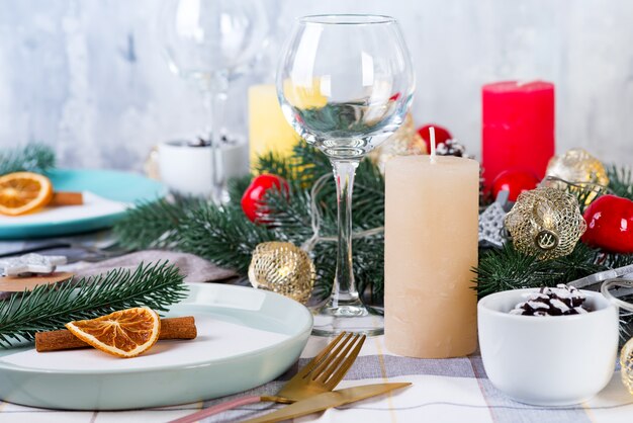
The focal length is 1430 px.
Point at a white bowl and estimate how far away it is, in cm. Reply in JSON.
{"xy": [548, 349], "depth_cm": 81.8}
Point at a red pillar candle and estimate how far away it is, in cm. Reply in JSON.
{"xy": [517, 128], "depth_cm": 126.7}
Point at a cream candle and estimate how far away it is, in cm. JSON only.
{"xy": [431, 255], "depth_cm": 90.7}
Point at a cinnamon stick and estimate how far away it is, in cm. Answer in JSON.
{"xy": [74, 342], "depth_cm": 87.0}
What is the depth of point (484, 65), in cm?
162.7
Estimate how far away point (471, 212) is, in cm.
90.7
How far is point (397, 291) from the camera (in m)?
0.92
